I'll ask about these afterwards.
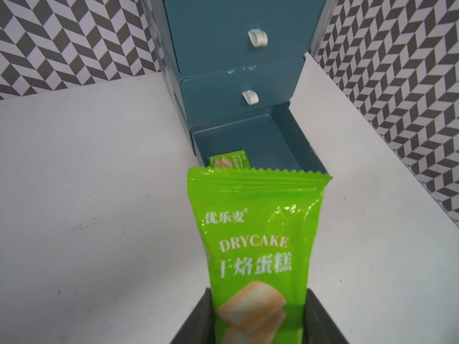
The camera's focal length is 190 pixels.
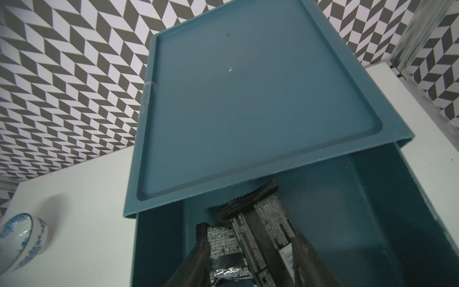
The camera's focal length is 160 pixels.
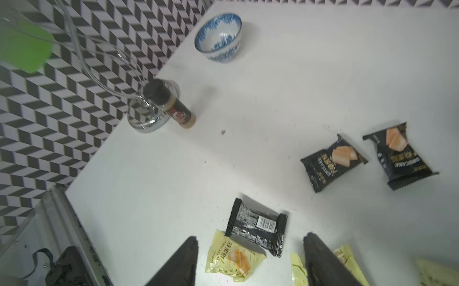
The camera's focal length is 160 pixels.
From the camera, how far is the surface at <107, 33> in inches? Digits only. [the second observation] 9.6
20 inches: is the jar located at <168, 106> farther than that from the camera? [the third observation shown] No.
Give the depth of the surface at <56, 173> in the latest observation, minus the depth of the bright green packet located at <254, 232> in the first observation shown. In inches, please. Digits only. 13.9
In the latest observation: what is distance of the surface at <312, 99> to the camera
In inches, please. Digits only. 12.1
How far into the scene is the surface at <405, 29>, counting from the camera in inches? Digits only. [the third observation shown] 12.1
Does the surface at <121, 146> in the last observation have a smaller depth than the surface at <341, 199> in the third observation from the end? No.
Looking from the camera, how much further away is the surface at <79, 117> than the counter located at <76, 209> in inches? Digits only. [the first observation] 3.2
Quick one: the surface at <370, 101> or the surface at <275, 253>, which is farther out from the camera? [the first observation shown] surface at <370, 101>
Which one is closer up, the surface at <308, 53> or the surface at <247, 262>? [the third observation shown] surface at <247, 262>
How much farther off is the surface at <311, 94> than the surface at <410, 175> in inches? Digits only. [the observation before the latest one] 1.1
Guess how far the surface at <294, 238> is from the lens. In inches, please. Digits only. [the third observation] 9.2
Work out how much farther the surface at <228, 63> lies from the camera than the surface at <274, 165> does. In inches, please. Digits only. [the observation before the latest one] 2.1
